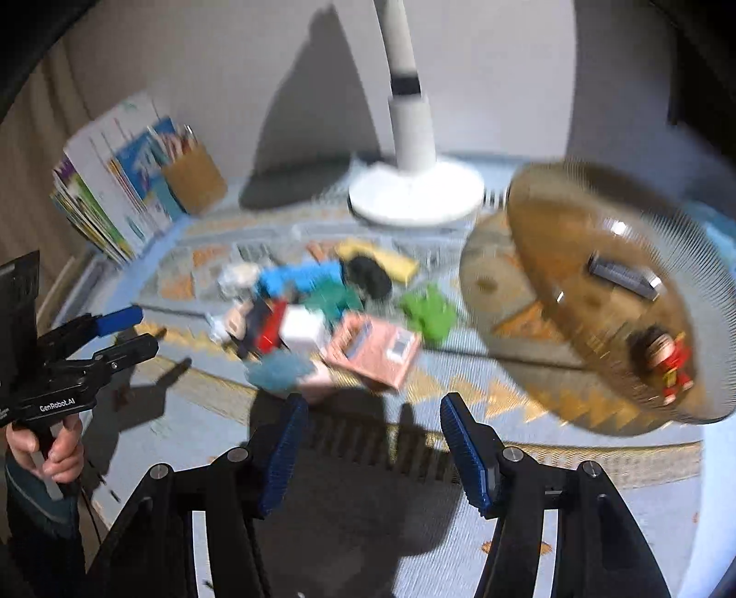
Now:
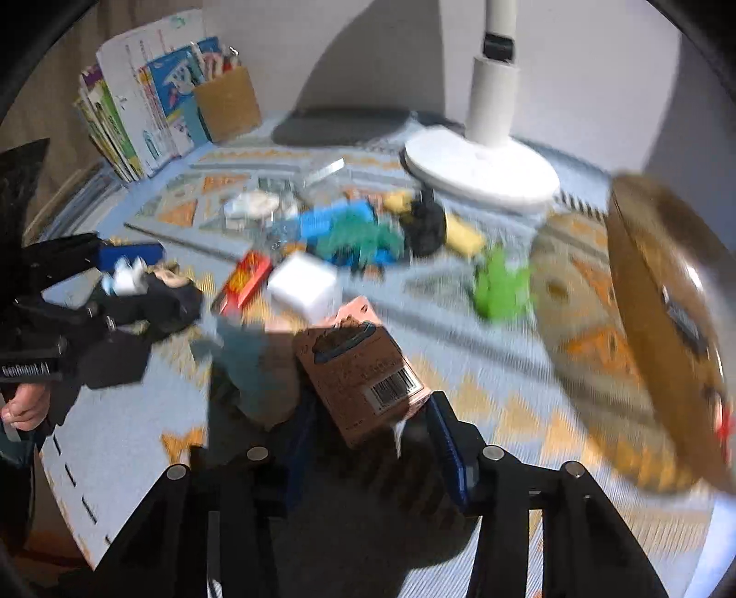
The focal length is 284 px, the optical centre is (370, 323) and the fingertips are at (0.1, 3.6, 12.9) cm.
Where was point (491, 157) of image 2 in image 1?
[421, 183]
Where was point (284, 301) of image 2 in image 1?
[293, 341]
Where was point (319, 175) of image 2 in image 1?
[286, 238]
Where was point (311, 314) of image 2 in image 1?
[317, 346]
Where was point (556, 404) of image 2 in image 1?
[494, 375]
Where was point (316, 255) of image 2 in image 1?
[303, 304]
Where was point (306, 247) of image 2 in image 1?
[293, 301]
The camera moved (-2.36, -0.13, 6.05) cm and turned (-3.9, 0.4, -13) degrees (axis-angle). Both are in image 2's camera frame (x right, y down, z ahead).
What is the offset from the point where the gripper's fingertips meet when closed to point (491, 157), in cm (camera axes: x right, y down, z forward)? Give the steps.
In image 1: (421, 183)
Lens distortion: too large to triangulate
Depth by eye: about 22.1 cm
Right of the camera: about 11.7 cm
Down from the camera: about -16.1 cm
Offset = (right, down, depth) - fingertips = (11.7, -16.1, 22.1) - (0.1, 3.6, 12.9) = (11.6, -19.7, 9.2) cm
Would closing now pinch that exact spot? no
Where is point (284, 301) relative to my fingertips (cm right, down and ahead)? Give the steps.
In image 1: (293, 341)
Lens distortion: small
Without the rotation = (293, 341) rotated by (3.9, -0.4, 13) degrees = (291, 304)
Shift in x = 291 - 284 = 7 px, too small to triangulate
Depth by eye: about 14.1 cm
Right of the camera: about -4.5 cm
Down from the camera: about -1.2 cm
Offset = (right, down, depth) - fingertips = (-4.5, -1.2, 14.1) - (0.1, 3.6, 12.9) = (-4.6, -4.8, 1.2) cm
Would closing now pinch that exact spot? no
